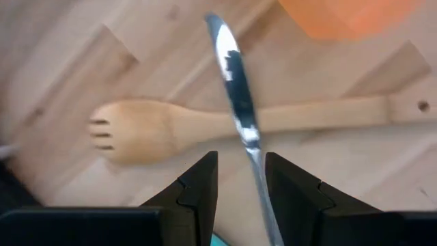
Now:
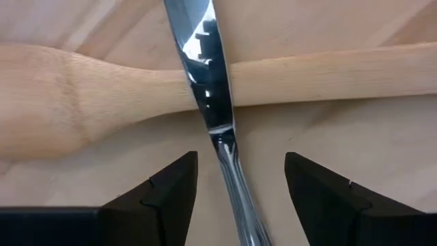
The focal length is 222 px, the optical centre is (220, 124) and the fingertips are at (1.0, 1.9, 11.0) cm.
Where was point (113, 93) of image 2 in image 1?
[190, 125]
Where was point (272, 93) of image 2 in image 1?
[280, 126]
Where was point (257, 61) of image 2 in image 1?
[272, 106]
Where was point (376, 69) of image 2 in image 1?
[336, 114]
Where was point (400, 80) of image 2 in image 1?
[350, 120]
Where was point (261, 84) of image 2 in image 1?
[274, 121]
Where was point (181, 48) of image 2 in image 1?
[229, 102]
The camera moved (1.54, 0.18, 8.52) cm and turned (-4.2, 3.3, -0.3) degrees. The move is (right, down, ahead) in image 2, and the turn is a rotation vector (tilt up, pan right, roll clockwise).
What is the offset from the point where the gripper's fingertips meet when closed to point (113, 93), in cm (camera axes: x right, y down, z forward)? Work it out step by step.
Match in image 1: (190, 125)
Lens distortion: small
With the camera's turn undone = (190, 125) rotated by (4.2, -3.3, 0.3) degrees = (177, 108)
Parallax in x = 177 - 113 = 64 px
Pixels from centre = 177 - 220 = -43 px
Depth = (focal length × move right - pixels from centre × move ahead) / parallax = (222 × 1.54 - (-43) × 8.52) / 64 = (341.88 - (-366.36)) / 64 = 708.24 / 64 = 11.1 cm
Right of the camera = (x - centre x) × depth / focal length = (113 - 220) × 11.1 / 222 = -5.4 cm
Down from the camera = (y - centre y) × depth / focal length = (93 - 124) × 11.1 / 222 = -1.5 cm
Offset = (right, down, depth) - fingertips = (-5.4, -1.5, 11.1) - (1.0, 1.9, 11.0) = (-6.4, -3.4, 0.1) cm
Would the fingertips close on that exact spot? no
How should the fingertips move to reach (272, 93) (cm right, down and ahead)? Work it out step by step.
Match in image 1: (280, 126)
Lens distortion: small
With the camera's turn undone = (280, 126) rotated by (4.2, -3.3, 0.3) degrees = (267, 110)
Parallax in y = 110 - 93 = 17 px
Pixels from centre = 110 - 124 = -14 px
Depth = (focal length × move down - pixels from centre × move ahead) / parallax = (222 × 0.18 - (-14) × 8.52) / 17 = (39.96 - (-119.28)) / 17 = 159.24 / 17 = 9.4 cm
Right of the camera = (x - centre x) × depth / focal length = (272 - 220) × 9.4 / 222 = 2.2 cm
Down from the camera = (y - centre y) × depth / focal length = (93 - 124) × 9.4 / 222 = -1.3 cm
Offset = (right, down, depth) - fingertips = (2.2, -1.3, 9.4) - (1.0, 1.9, 11.0) = (1.2, -3.2, -1.6) cm
Would the fingertips close on that exact spot? no
